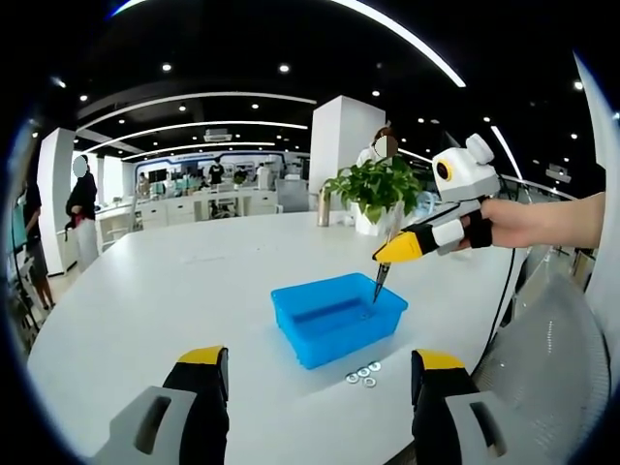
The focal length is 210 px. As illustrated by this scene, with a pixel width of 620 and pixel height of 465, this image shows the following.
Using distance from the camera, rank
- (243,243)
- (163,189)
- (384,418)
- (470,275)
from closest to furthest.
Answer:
(384,418)
(470,275)
(243,243)
(163,189)

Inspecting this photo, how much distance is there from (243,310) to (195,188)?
5012mm

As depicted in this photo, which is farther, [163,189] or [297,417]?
[163,189]

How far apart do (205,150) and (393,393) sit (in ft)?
18.806

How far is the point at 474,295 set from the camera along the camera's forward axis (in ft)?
1.261

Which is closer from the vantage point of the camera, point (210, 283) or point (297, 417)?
point (297, 417)

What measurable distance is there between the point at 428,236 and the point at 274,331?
0.244 meters

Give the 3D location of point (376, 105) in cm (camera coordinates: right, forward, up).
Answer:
(93.6, 280.4, 257.1)

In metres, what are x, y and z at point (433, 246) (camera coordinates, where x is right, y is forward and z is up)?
(0.115, 0.191, 0.006)

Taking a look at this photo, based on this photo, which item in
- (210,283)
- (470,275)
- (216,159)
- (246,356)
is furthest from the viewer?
(216,159)

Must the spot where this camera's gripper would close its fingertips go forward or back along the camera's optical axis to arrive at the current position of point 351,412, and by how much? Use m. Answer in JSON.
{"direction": "forward", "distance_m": 0.050}

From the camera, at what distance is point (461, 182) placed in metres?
0.182

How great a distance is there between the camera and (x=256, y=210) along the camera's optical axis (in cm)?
261.7

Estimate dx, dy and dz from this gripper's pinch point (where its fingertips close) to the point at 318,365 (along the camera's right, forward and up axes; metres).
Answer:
(-0.009, 0.109, -0.082)

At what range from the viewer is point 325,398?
18.3 centimetres

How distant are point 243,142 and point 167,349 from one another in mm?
5365

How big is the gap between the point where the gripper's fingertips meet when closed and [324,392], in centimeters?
12.4

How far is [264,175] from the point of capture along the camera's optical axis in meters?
3.070

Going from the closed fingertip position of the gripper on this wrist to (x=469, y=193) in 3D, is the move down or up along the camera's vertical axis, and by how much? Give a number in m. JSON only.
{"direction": "up", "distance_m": 0.124}

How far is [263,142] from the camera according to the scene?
443.1 centimetres

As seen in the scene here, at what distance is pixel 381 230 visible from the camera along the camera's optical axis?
81.2 centimetres

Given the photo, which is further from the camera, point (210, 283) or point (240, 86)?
point (240, 86)

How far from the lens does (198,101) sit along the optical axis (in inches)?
94.70

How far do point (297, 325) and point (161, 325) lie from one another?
237mm

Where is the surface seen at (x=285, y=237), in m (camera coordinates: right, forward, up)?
(-0.135, 0.729, 0.052)

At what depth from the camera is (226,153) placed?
167.67 inches

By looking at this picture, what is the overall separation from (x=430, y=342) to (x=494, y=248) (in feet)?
3.032
